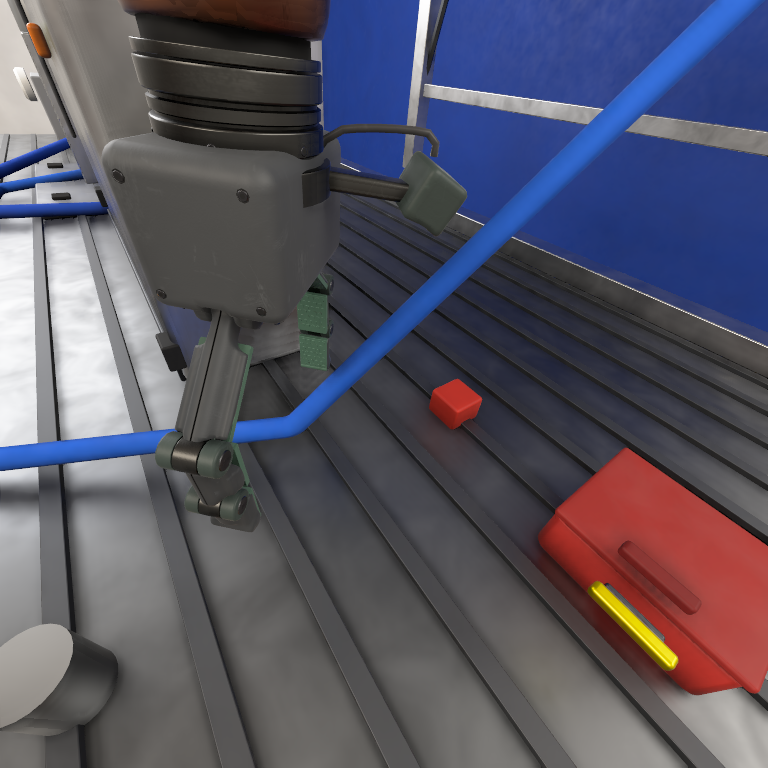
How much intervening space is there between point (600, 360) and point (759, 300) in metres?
1.55

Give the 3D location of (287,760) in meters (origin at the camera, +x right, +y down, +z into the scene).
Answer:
(-0.059, 0.229, 0.211)

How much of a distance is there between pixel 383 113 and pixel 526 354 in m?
3.12

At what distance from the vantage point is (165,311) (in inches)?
14.27

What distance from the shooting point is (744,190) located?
54.47 inches

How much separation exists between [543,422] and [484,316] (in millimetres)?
263

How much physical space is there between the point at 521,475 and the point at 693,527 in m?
0.14

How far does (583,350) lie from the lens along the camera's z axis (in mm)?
576

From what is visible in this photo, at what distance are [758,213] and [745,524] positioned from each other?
1719mm

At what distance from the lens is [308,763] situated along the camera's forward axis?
211 mm

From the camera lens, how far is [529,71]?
6.087ft

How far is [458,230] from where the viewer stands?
94.4 centimetres

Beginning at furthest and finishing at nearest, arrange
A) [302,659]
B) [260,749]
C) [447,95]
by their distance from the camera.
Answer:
1. [447,95]
2. [302,659]
3. [260,749]

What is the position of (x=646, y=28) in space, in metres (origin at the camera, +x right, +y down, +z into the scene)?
(1.097, -1.486, 1.450)

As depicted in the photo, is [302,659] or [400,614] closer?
[302,659]

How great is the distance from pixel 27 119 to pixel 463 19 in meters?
2.98

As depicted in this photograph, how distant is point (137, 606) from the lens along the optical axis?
26.2cm

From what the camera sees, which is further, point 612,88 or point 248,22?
point 612,88

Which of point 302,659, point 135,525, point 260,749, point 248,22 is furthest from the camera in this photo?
point 135,525

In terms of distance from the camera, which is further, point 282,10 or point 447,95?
point 447,95

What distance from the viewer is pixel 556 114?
40.15 inches

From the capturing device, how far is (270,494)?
33.0 cm

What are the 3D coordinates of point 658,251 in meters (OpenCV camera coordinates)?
(1.323, -0.639, 1.672)
